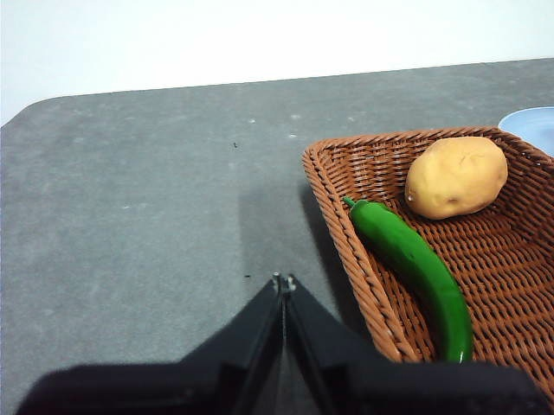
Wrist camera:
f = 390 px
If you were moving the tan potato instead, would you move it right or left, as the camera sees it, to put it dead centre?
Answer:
left
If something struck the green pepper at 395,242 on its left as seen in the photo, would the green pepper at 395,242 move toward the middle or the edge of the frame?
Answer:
the edge
